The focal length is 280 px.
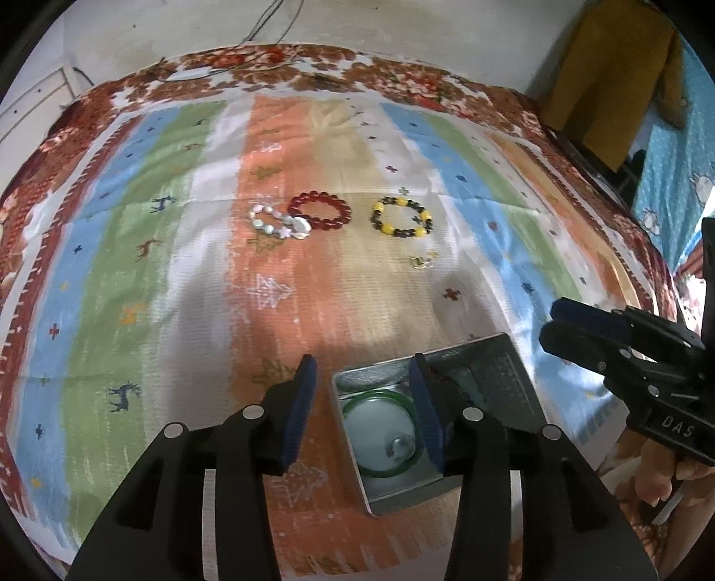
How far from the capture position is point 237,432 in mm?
65

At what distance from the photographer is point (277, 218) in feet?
0.983

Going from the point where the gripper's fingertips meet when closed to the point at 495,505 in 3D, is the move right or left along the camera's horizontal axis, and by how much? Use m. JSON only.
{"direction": "right", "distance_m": 0.030}

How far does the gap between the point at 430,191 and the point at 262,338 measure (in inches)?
12.53

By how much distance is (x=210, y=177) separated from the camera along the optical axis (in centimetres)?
31.3

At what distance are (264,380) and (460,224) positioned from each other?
0.321 m

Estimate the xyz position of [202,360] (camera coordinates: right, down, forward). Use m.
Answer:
(-0.130, 0.053, 0.191)

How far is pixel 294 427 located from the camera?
7.7 centimetres

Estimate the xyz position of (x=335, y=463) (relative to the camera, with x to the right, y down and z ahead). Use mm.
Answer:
(-20, 126, 178)

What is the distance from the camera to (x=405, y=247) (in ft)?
1.046

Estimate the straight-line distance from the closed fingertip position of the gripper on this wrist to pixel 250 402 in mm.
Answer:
111

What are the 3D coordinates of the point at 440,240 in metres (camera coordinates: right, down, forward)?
(0.101, -0.070, 0.339)

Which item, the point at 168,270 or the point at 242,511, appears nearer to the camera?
the point at 242,511

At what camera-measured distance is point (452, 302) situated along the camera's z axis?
288 mm

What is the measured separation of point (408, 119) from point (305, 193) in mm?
424

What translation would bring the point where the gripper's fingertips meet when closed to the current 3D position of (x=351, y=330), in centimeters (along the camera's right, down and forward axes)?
(-1.0, -0.3, 11.5)

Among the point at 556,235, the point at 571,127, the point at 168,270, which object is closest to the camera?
the point at 168,270

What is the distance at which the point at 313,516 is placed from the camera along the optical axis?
5.82 inches

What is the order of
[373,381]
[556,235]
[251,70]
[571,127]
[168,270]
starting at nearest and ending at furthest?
[373,381] < [168,270] < [556,235] < [251,70] < [571,127]

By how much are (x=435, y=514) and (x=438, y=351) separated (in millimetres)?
136

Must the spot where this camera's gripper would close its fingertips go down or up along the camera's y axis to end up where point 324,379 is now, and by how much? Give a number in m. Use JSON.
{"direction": "down", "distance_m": 0.034}

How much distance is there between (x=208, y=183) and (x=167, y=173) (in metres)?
0.086

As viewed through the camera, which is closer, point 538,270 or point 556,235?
point 538,270

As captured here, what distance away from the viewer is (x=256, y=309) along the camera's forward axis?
0.757 feet

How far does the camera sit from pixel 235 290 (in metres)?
0.235

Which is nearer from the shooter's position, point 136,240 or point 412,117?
point 136,240

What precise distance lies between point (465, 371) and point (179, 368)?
0.246 meters
